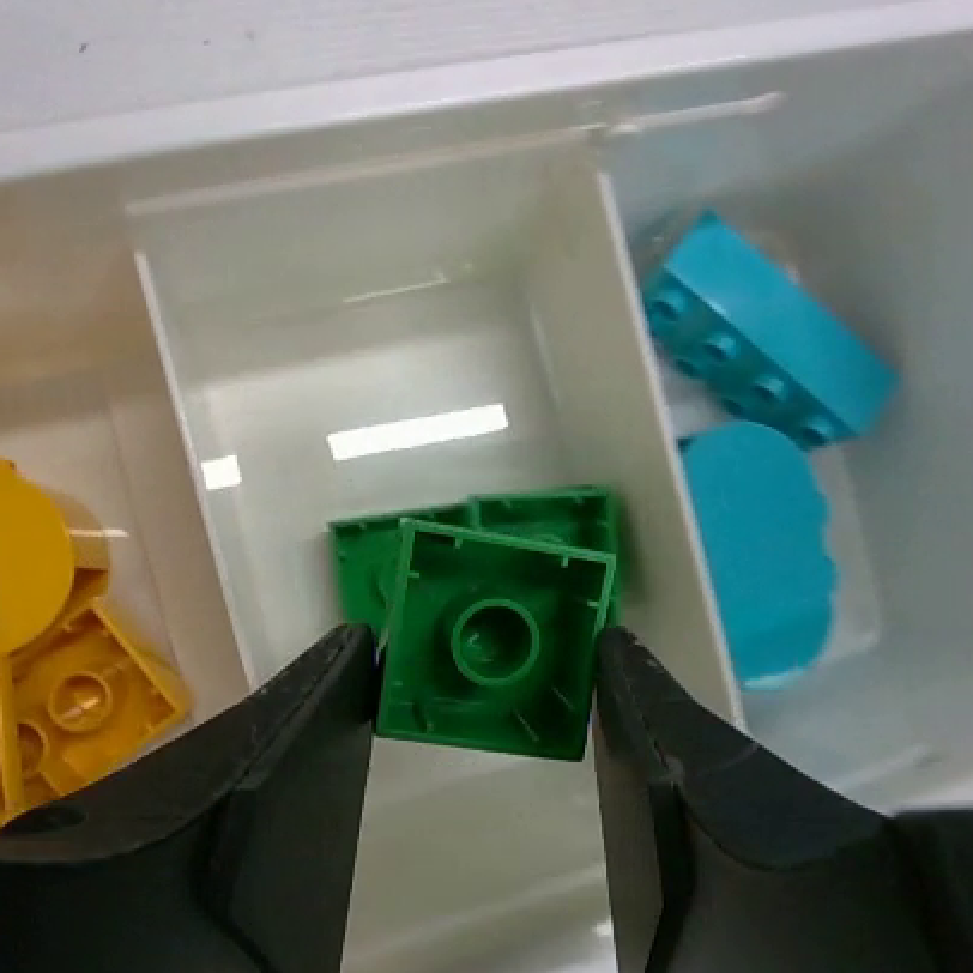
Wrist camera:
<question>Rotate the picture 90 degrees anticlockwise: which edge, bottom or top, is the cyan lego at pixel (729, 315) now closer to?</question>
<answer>top</answer>
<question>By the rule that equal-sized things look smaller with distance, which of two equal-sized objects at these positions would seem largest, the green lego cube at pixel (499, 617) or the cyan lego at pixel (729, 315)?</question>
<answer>the green lego cube</answer>
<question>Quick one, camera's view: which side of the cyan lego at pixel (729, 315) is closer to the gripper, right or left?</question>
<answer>left</answer>
